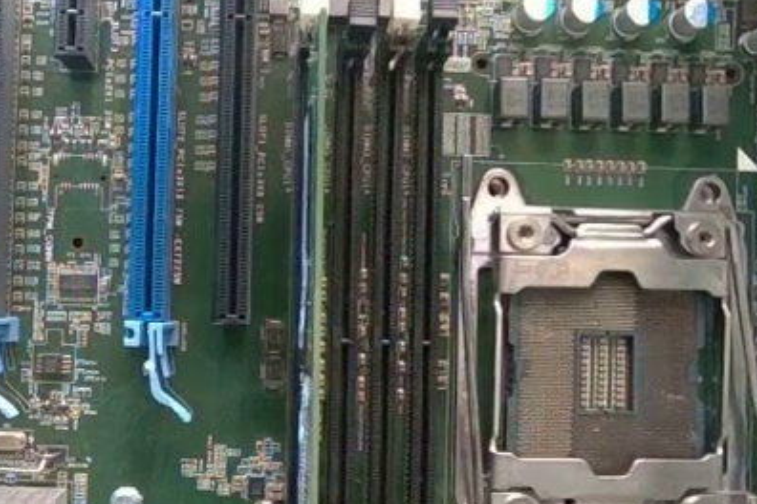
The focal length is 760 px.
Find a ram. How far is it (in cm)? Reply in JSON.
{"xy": [304, 319], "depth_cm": 18.7}
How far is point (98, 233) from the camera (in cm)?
19.3
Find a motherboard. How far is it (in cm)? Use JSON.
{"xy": [92, 472], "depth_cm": 19.1}
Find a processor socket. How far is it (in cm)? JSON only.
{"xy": [605, 359], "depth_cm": 19.3}
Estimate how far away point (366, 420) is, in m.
0.190
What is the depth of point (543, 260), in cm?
18.8
